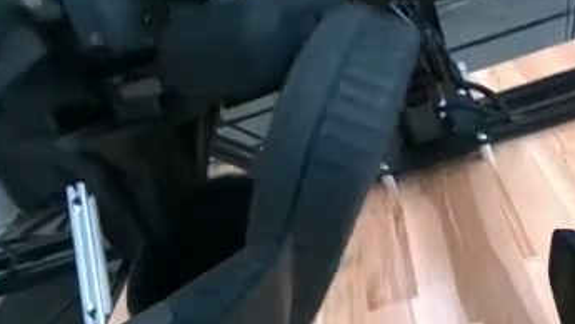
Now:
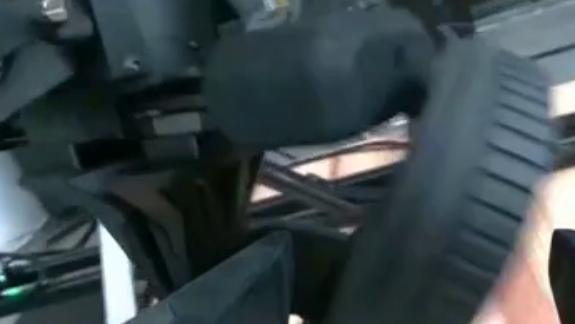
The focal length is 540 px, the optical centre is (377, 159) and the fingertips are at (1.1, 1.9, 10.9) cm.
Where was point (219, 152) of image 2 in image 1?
[178, 109]
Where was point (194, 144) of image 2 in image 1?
[156, 104]
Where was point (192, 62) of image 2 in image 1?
[147, 35]
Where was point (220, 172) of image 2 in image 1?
[181, 126]
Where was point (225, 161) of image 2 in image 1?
[184, 117]
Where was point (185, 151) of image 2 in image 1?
[150, 109]
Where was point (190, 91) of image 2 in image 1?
[148, 59]
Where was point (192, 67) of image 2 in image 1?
[147, 39]
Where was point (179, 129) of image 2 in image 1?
[142, 93]
